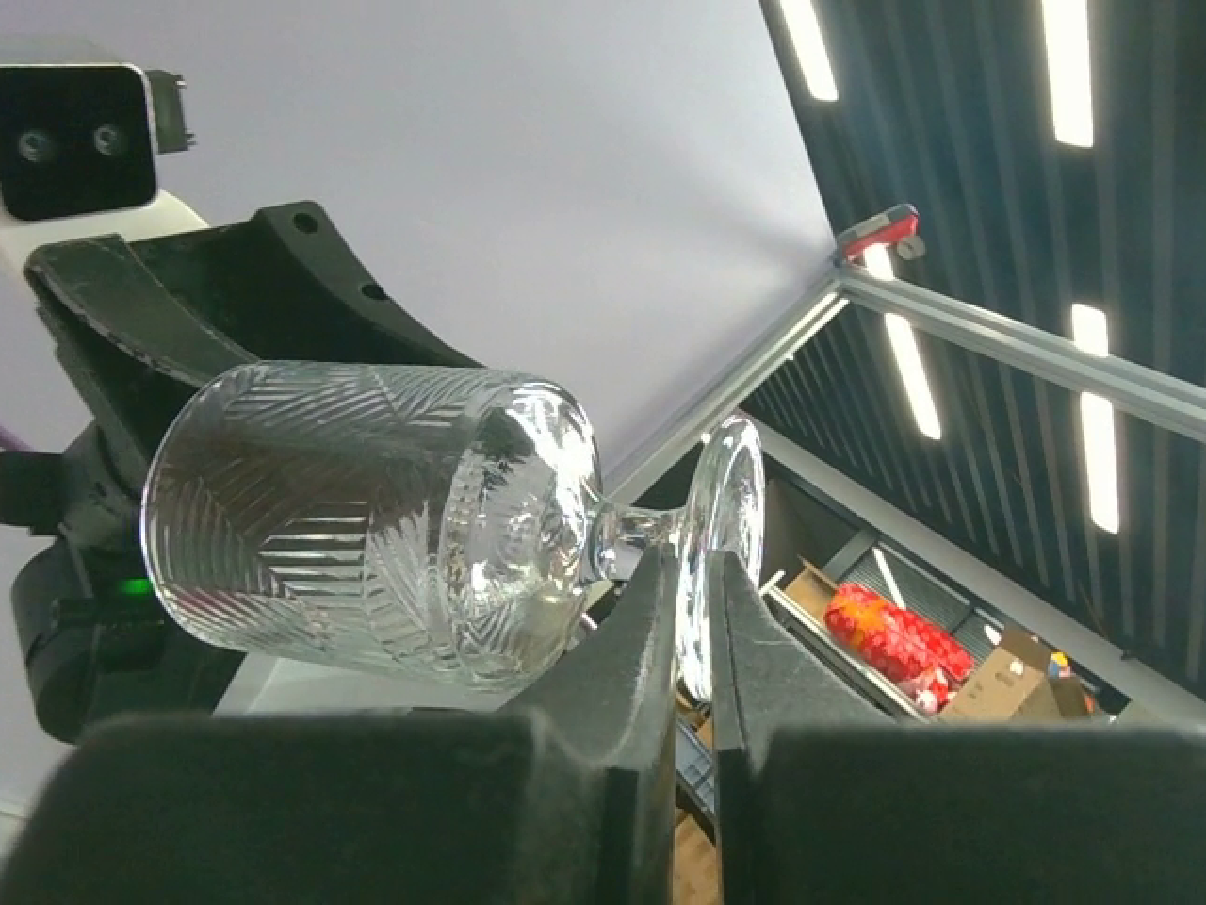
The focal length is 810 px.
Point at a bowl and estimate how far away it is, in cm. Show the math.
Position in the image: (379, 519)
Edges: (424, 680), (481, 368)
Size in the image = sqrt((481 - 424)^2 + (680 - 368)^2) = 317 px
Real size: about 6.5 cm
Depth = focal length * real size / size in the image = 810 * 6.5 / 317 = 16.6 cm
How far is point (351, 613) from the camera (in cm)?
15.7
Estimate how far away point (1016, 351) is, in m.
0.840
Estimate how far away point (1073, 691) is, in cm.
436.4
